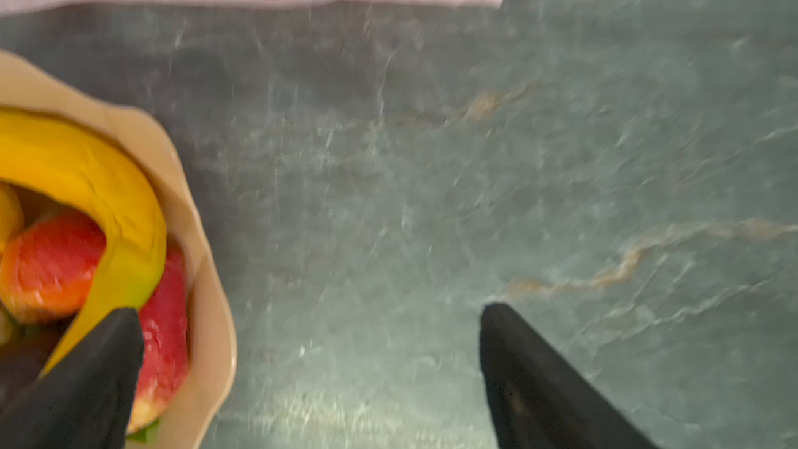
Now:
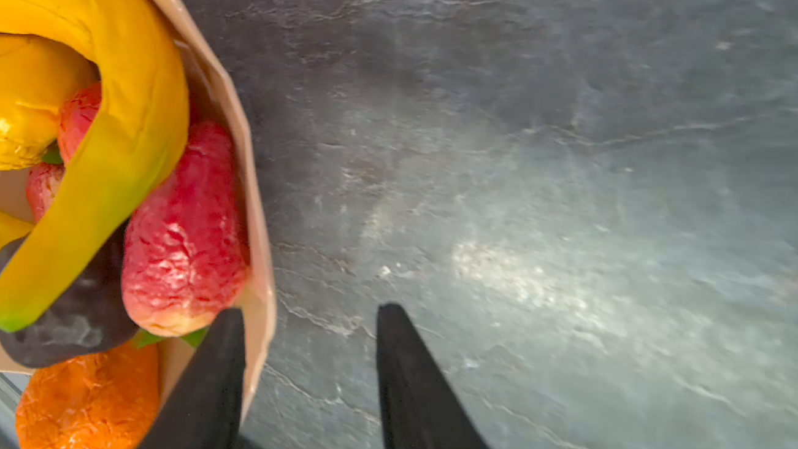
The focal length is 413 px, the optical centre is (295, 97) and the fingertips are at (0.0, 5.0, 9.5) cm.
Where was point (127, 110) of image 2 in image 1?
[140, 234]
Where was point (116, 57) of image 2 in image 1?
[123, 198]
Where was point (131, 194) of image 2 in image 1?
[145, 290]
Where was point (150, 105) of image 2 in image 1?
[156, 231]
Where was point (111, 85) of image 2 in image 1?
[122, 218]
